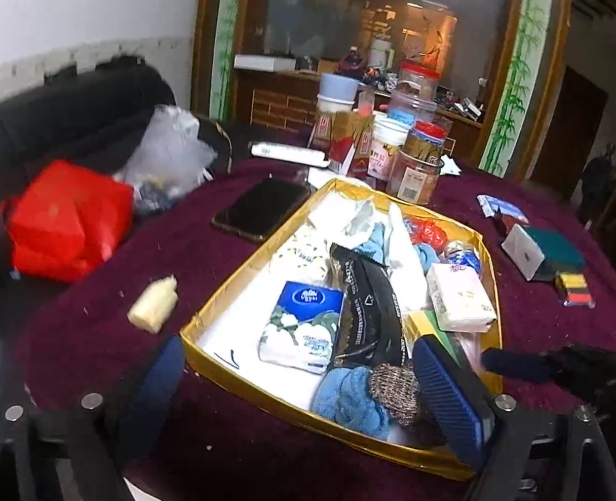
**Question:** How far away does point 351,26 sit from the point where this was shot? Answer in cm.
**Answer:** 123.0

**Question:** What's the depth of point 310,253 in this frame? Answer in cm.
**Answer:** 30.1

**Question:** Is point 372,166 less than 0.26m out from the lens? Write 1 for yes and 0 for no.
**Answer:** 0

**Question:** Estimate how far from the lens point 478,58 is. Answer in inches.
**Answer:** 43.1

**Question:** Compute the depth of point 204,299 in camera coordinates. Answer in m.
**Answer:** 0.263

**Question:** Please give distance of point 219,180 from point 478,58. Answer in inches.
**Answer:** 54.9

